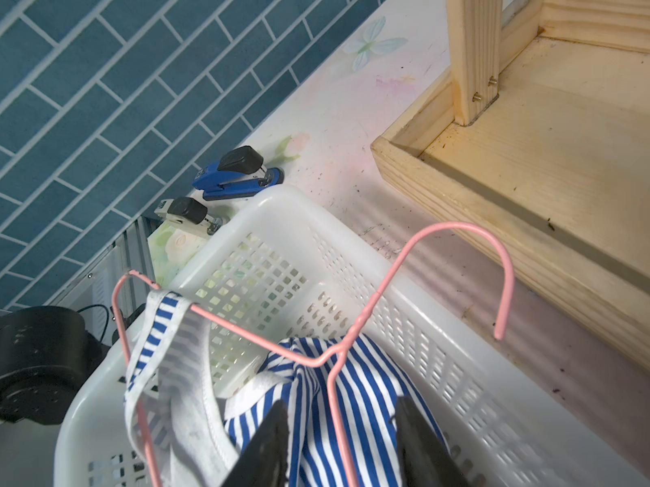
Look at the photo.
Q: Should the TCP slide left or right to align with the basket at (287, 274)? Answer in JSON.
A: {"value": "left"}
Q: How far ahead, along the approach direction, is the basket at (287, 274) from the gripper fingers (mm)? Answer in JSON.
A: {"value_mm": 166}
